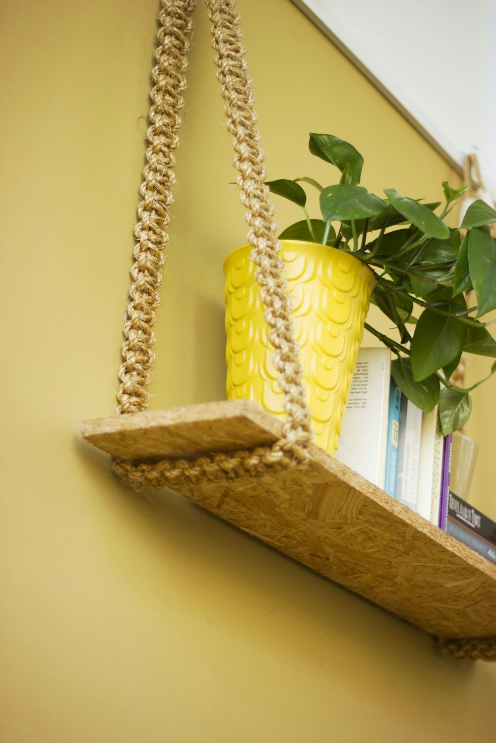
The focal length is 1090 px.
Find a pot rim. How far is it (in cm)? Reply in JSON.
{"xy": [303, 246], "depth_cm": 119.7}
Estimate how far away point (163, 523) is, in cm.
120.3
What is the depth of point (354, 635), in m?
1.429
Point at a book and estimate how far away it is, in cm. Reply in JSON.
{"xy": [366, 415], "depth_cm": 128.1}
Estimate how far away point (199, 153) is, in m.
1.372
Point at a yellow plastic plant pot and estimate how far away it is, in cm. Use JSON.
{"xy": [314, 325], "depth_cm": 118.2}
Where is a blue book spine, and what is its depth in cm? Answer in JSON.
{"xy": [392, 438], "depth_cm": 129.3}
